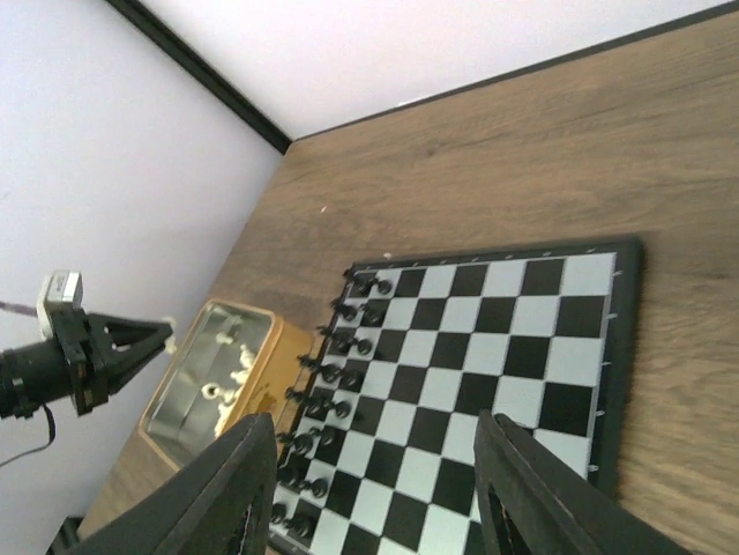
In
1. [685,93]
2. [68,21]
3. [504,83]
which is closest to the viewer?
[685,93]

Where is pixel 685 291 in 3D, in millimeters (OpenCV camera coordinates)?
(203, 9, 284)

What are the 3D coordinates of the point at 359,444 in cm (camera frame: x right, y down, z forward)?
(-0.6, 13.7, 36.9)

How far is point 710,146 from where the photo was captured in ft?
1.049

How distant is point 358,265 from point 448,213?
11.1 cm

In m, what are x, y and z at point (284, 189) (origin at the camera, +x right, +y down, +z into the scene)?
(-0.140, -0.149, 0.761)

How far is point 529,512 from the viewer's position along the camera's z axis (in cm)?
6.4

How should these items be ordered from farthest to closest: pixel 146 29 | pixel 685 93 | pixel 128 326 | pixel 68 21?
pixel 146 29
pixel 68 21
pixel 128 326
pixel 685 93

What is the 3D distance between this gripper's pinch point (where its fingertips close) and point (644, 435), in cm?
23.7

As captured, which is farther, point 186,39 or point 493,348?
point 186,39

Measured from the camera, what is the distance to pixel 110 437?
720 mm

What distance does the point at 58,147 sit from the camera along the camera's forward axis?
658 millimetres

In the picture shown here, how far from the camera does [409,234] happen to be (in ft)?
1.607

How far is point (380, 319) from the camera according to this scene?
16.80 inches

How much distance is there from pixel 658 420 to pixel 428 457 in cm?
14.8

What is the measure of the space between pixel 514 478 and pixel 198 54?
86.4 cm

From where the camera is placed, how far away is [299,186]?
2.391 feet

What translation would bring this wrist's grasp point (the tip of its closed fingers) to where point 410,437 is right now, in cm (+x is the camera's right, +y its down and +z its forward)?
(3.1, 8.7, 24.6)

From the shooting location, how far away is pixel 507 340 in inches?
12.96

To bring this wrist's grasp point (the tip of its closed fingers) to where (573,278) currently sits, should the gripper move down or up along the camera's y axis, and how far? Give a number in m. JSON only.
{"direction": "up", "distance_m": 0.034}

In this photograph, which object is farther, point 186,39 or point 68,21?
point 186,39

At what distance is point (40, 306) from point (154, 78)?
0.480 meters

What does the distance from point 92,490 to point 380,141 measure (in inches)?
27.60

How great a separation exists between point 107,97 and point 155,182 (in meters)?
0.142

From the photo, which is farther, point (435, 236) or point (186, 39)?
point (186, 39)

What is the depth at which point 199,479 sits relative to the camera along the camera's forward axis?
6.4 cm

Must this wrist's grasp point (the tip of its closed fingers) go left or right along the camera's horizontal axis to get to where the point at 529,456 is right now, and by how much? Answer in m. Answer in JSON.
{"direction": "right", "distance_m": 0.024}
